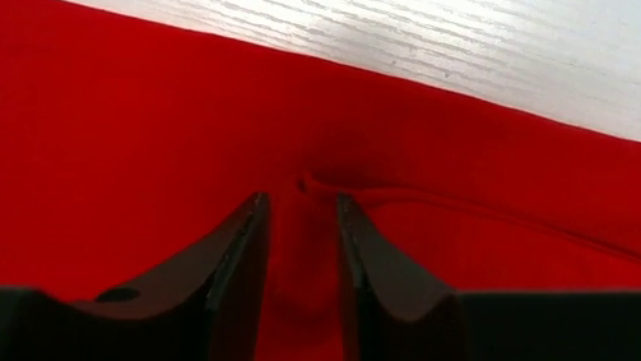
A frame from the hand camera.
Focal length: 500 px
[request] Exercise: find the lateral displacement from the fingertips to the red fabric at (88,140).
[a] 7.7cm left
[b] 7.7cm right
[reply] [a] 7.7cm left
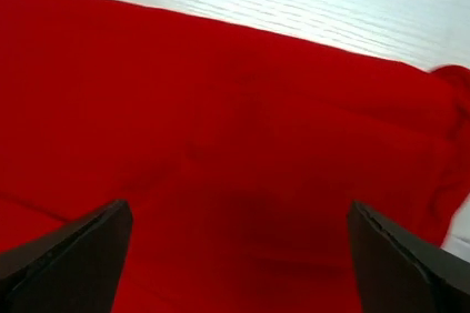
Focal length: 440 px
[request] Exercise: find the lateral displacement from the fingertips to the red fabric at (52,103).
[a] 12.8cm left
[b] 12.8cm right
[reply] [a] 12.8cm left
